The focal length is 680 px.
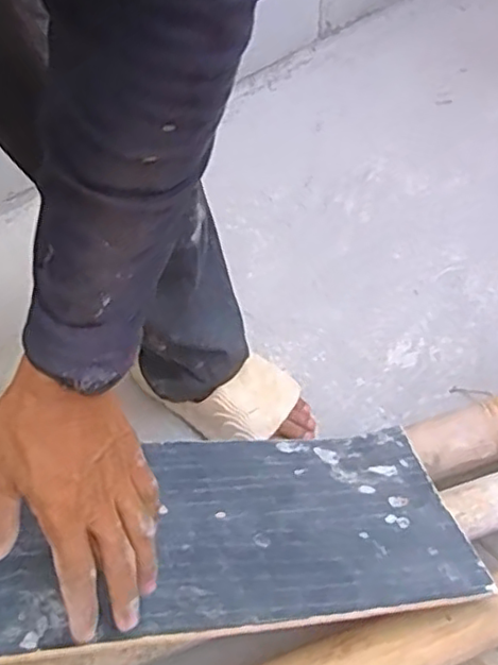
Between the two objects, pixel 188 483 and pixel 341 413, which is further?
pixel 341 413

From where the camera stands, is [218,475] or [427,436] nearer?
[218,475]

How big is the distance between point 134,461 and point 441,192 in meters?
0.891

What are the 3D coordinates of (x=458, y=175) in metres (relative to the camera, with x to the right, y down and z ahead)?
(0.369, -0.275, 1.207)

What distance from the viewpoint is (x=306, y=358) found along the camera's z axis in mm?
947

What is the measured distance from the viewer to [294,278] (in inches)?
41.19

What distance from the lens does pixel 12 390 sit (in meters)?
0.410

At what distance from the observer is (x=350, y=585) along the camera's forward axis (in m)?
0.564

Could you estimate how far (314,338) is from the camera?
966 millimetres

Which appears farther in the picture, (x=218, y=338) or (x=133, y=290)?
(x=218, y=338)

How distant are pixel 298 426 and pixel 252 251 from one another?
353 millimetres

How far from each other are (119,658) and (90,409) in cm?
30.6

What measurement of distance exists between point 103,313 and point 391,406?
0.584 metres

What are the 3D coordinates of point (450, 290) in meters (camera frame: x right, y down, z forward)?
(0.301, -0.062, 1.014)

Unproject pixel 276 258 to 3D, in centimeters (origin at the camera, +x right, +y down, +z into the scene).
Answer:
(4.3, -11.5, 107.5)

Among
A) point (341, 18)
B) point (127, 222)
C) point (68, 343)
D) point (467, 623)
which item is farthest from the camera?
point (341, 18)

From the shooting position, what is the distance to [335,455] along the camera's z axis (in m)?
0.696

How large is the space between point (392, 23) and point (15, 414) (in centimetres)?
139.9

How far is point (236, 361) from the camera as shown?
0.793m

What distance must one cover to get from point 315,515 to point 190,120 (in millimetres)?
424

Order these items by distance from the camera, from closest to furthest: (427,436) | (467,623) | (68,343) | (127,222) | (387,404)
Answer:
(127,222) → (68,343) → (467,623) → (427,436) → (387,404)

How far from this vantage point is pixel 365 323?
0.979 m

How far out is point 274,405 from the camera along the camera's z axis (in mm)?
834
